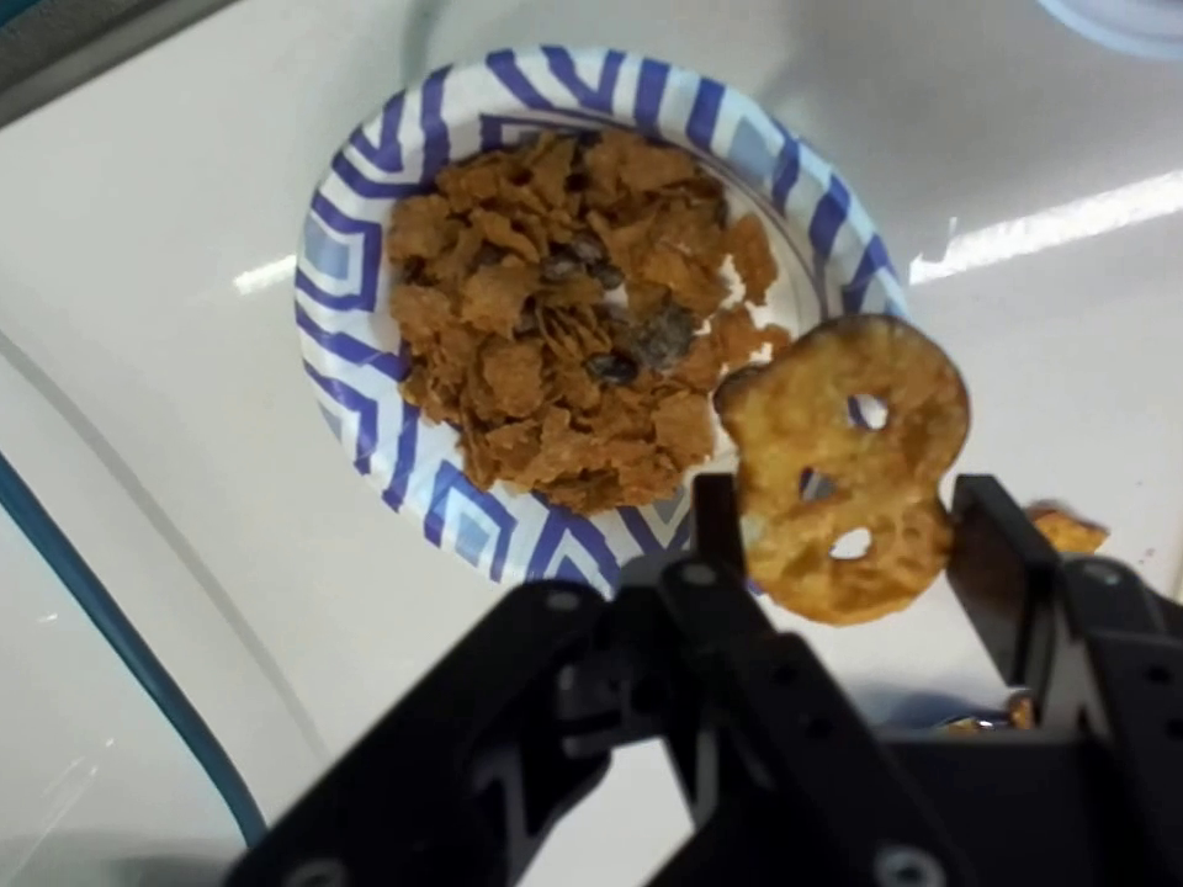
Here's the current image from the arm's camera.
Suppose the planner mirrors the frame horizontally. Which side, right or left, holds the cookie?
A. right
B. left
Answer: B
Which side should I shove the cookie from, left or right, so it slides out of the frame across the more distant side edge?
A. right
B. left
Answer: A
